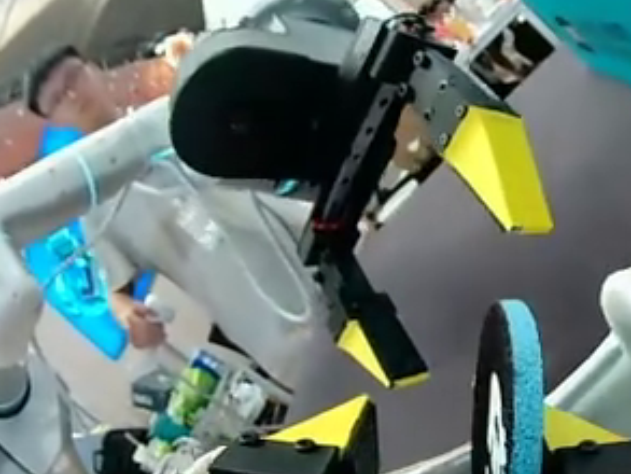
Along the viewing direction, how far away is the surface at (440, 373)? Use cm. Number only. 35.8
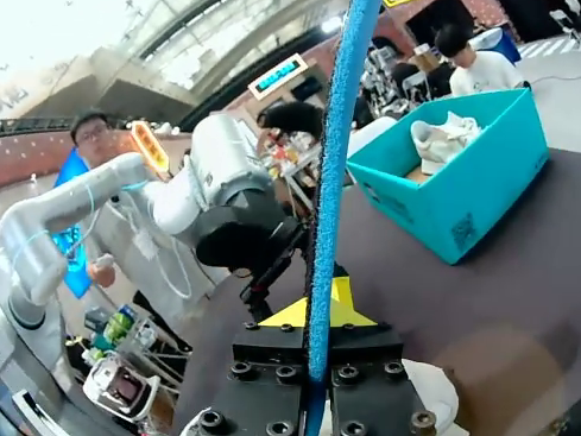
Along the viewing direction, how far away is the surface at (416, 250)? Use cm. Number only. 38.8
